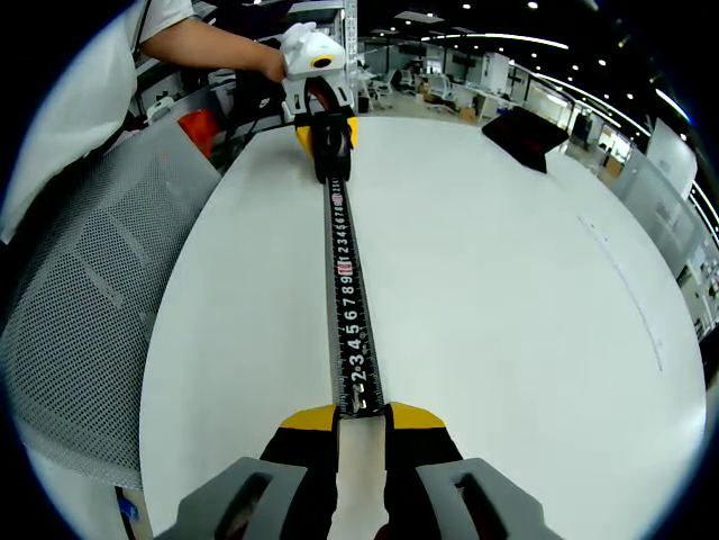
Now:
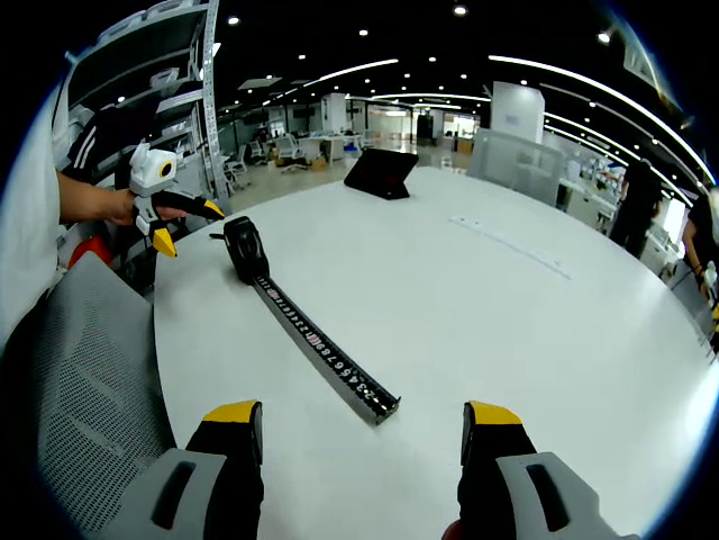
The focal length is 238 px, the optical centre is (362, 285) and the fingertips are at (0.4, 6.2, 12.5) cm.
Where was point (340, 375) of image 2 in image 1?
[343, 329]
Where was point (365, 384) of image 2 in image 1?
[364, 358]
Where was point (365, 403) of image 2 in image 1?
[345, 384]
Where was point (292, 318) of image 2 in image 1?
[338, 233]
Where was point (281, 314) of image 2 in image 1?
[330, 224]
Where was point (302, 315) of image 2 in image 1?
[352, 234]
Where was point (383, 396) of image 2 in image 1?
[372, 390]
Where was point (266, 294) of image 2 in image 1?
[330, 197]
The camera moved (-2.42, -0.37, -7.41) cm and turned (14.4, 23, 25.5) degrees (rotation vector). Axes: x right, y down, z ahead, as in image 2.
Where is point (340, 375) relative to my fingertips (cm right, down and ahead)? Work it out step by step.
Match in image 1: (343, 329)
Lens distortion: small
With the camera's turn undone = (343, 329) rotated by (-14.4, -23, -25.5) degrees = (276, 431)
Shift in x = 276 - 340 = -64 px
Pixels from centre = 276 - 362 = -86 px
Depth = (focal length * move right - pixels from centre * move ahead) / shift = (238 * (-2.42) - (-86) * (-7.41)) / (-64) = (-575.96 - 637.26) / (-64) = -1213.22 / (-64) = 19.0 cm
Right of the camera: about -1.8 cm
Down from the camera: about 7.5 cm
From the fingertips = (right, down, depth) - fingertips = (-1.8, 7.5, 19.0) - (0.4, 6.2, 12.5) = (-2.2, 1.3, 6.5) cm
If I closed now, would that point be between the fingertips? no
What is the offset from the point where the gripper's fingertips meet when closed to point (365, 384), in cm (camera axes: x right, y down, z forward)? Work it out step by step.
Match in image 1: (364, 358)
Lens distortion: small
With the camera's turn undone = (364, 358) rotated by (-14.4, -23, -25.5) degrees = (314, 449)
Shift in y = 449 - 384 = 65 px
Pixels from centre = 449 - 285 = 164 px
Depth = (focal length * move down - pixels from centre * move ahead) / shift = (238 * (-0.37) - 164 * (-7.41)) / 65 = (-88.06 - (-1215.24)) / 65 = 1127.18 / 65 = 17.3 cm
Right of the camera: about 0.2 cm
Down from the camera: about 7.7 cm
From the fingertips = (right, down, depth) - fingertips = (0.2, 7.7, 17.3) - (0.4, 6.2, 12.5) = (-0.2, 1.5, 4.8) cm
If I closed now, would that point be between the fingertips? no
